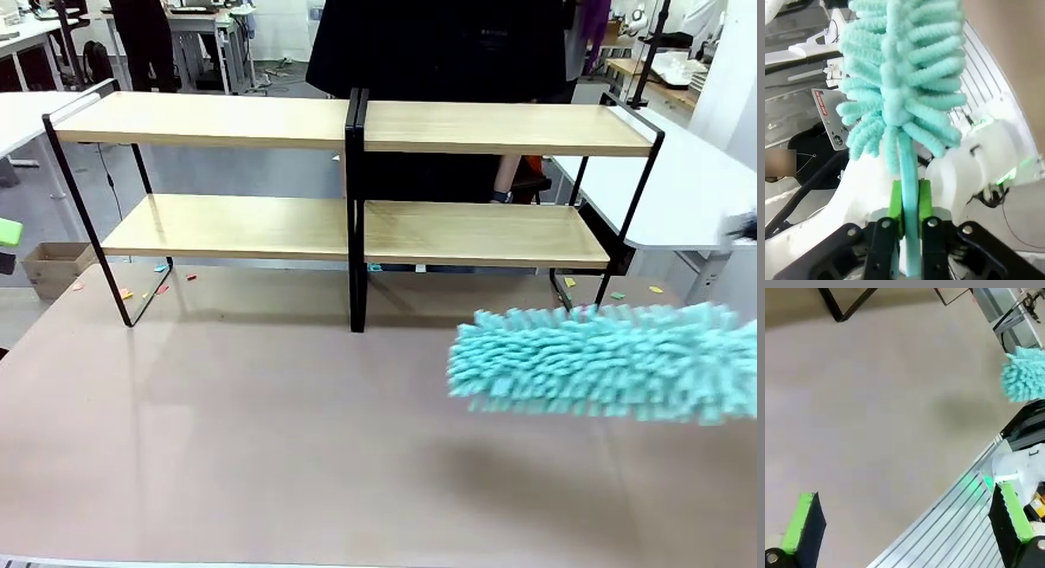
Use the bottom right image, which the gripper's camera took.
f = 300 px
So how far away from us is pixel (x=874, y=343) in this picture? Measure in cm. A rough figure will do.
61 centimeters
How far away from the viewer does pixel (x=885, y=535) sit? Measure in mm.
489 millimeters
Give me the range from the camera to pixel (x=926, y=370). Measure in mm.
691 millimeters
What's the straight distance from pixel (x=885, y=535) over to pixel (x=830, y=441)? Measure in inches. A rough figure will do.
7 inches
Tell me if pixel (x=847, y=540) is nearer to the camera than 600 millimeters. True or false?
true
